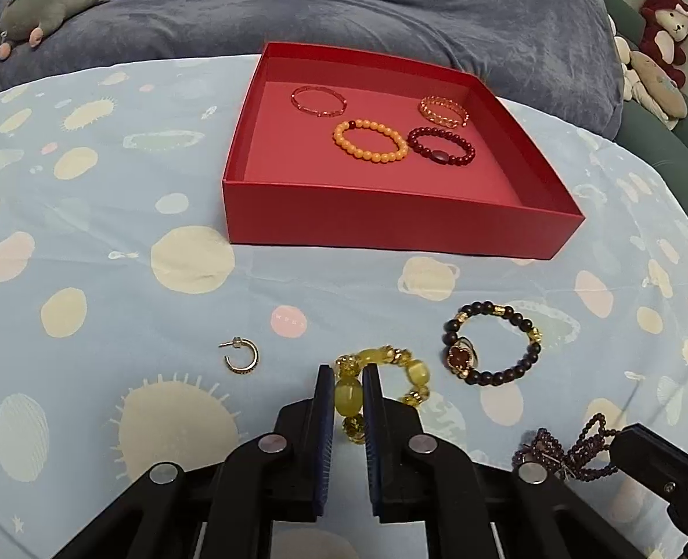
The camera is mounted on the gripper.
Distance between pixel (x=611, y=56) and the planet-print blue bedsheet located at (x=57, y=230) please
Tell me briefly. Answer: About 162.0 centimetres apart.
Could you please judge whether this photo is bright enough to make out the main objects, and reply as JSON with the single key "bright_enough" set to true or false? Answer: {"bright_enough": true}
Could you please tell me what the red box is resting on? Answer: A patterned light-blue cloth
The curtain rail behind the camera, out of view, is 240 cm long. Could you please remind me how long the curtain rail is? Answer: 240 cm
What's the distance from my viewpoint to the planet-print blue bedsheet located at (x=57, y=230)? Tell me briefly. Answer: Looks like 19.0 centimetres.
How far away does the shallow red cardboard tray located at (x=393, y=230) sit from the point where this was shot? Answer in a sentence. Answer: I'd estimate 20.9 centimetres.
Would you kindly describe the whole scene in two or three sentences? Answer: A black two-jawed gripper reaches over a light-blue cloth printed with planets and spots, with its jaws at a yellow-green beaded bracelet. Other jewellery lies nearby, including a dark beaded bracelet and a small gold-coloured hoop, and a shallow red box holds four more bracelet-like loops. Behind the box there is grey fabric, with soft toys at the upper corners.
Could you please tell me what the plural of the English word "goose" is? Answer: The plural of "goose" is "geese".
